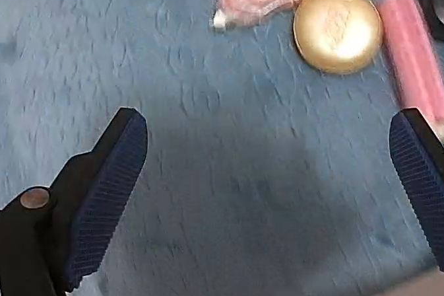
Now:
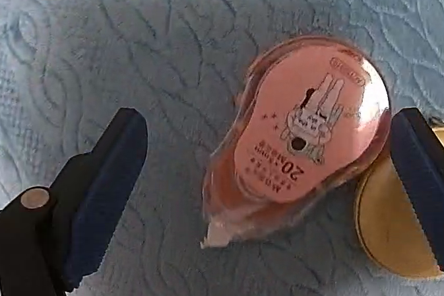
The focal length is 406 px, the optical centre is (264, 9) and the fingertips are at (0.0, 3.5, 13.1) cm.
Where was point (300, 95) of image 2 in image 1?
out of view
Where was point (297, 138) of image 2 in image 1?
out of view
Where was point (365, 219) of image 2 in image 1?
[298, 21]
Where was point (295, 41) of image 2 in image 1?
out of view
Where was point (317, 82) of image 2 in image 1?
out of view
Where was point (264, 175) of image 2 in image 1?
out of view
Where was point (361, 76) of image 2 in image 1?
out of view
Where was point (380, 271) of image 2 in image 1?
[303, 66]
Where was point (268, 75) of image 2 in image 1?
out of view
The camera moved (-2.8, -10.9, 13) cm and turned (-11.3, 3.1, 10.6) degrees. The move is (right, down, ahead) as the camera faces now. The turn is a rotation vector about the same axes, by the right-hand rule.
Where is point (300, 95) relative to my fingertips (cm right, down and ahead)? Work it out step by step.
Same point in image 1: out of view, so can't triangulate
Depth ~ 11.8 cm
Right of the camera = (x - centre x) * depth / focal length = (300 - 264) * 11.8 / 406 = 1.0 cm
Down from the camera = (y - centre y) * depth / focal length = (95 - 9) * 11.8 / 406 = 2.5 cm
Offset = (right, down, depth) - fingertips = (1.0, 2.5, 11.8) - (0.0, 3.5, 13.1) = (1.0, -1.0, -1.3) cm
Between the fingers? maybe
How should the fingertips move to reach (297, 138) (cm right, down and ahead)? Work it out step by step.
Same point in image 1: out of view, so can't triangulate
Depth ~ 11.5 cm
Right of the camera ~ 0.9 cm
Down from the camera ~ 3.8 cm
Offset = (right, down, depth) - fingertips = (0.9, 3.8, 11.5) - (0.0, 3.5, 13.1) = (0.9, 0.3, -1.6) cm
Between the fingers? yes
